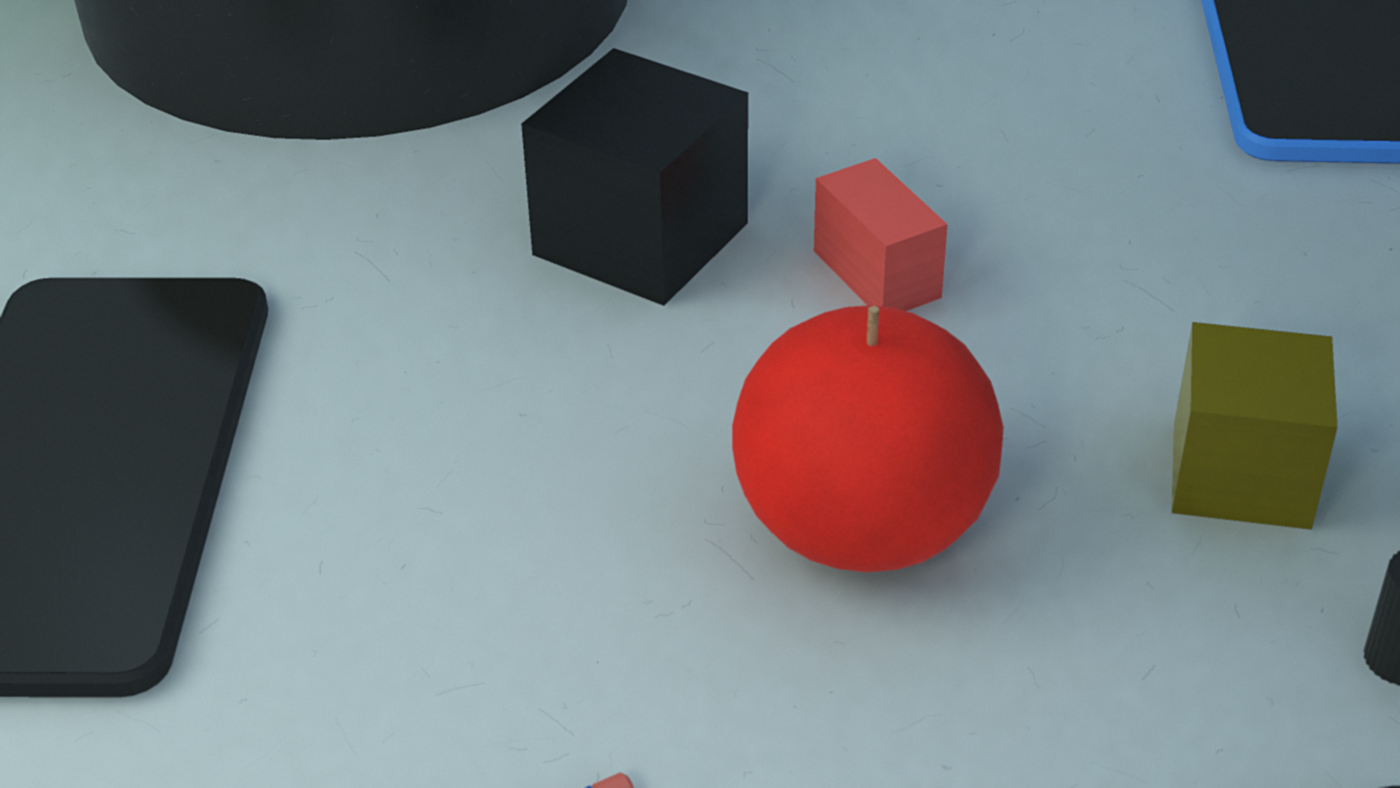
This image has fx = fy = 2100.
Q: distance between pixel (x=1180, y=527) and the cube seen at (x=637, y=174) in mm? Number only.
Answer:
176
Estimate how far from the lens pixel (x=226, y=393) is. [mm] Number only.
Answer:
570
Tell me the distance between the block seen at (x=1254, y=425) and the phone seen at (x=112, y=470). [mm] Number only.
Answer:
292
